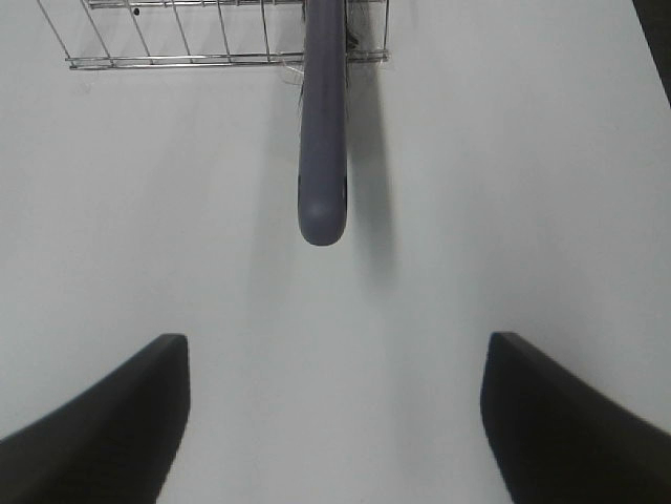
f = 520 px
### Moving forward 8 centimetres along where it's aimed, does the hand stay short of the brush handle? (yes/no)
Yes.

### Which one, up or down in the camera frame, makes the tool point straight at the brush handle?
Up.

